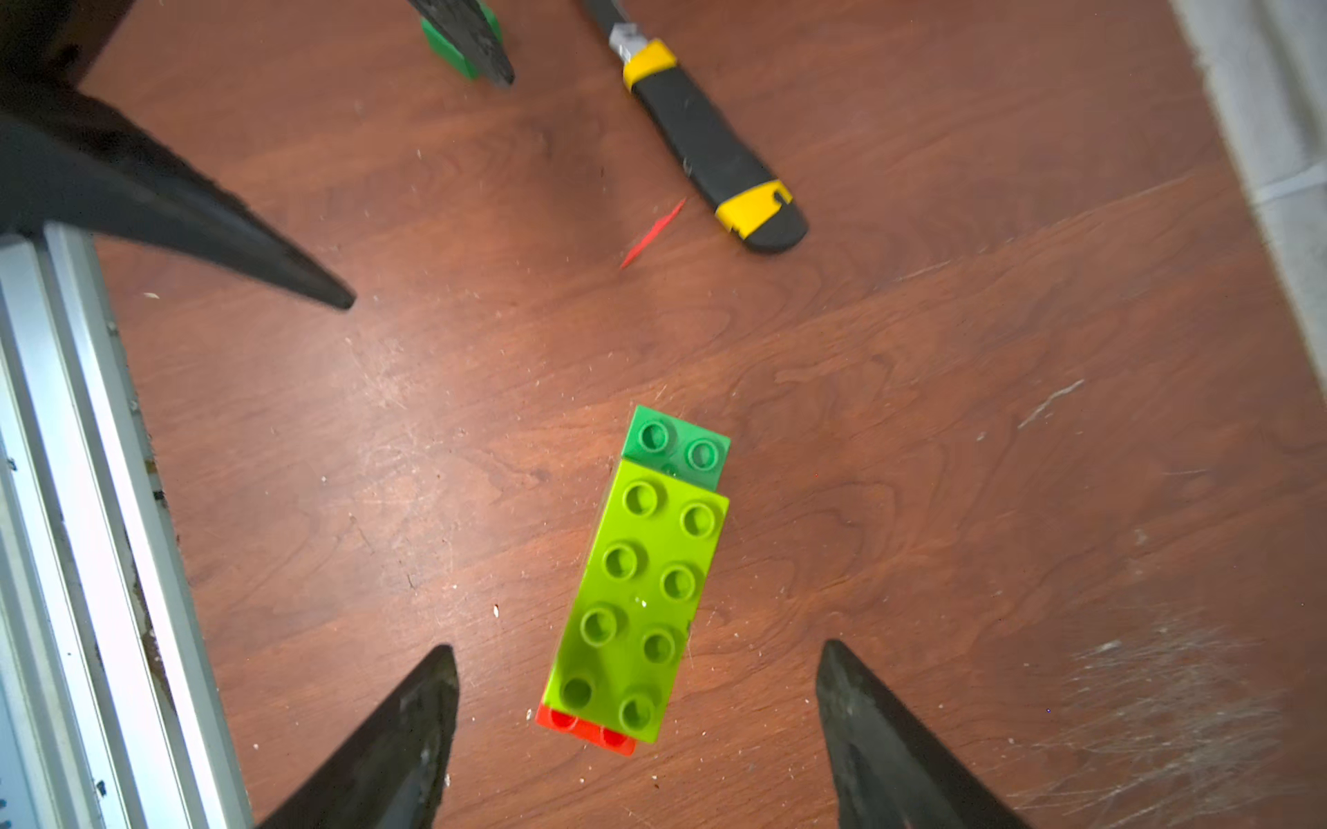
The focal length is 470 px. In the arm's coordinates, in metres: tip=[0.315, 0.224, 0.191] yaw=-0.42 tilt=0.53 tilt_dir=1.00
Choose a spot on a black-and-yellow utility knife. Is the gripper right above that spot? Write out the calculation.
Black-and-yellow utility knife: pixel (712, 151)
Where the gripper would land: (617, 516)
Gap right in the picture ≈ 0.053 m
Gap up in the picture ≈ 0.199 m
Picture right, in the arm's axes = (cos(yaw), sin(yaw)) = (cos(-0.42), sin(-0.42)) = (0.913, -0.408)
Picture up, in the arm's axes = (-sin(yaw), cos(yaw)) = (0.408, 0.913)
Move = gap right × picture right + gap up × picture up = 0.053 × (0.913, -0.408) + 0.199 × (0.408, 0.913) = (0.130, 0.160) m
Target = tip + move = (0.315, 0.224) + (0.130, 0.160) = (0.445, 0.384) m
Distance to move = √(0.130² + 0.160²) = 0.206 m
Lined up (within 0.02 m)? 0.206 ≥ 0.02, so no
